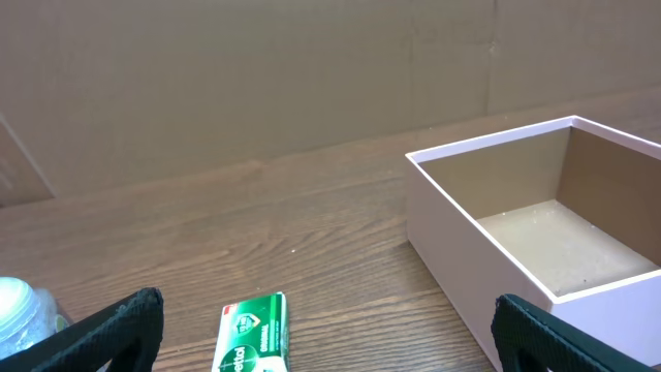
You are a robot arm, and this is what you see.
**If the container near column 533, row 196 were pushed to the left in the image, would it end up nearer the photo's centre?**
yes

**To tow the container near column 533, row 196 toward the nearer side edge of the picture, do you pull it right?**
yes

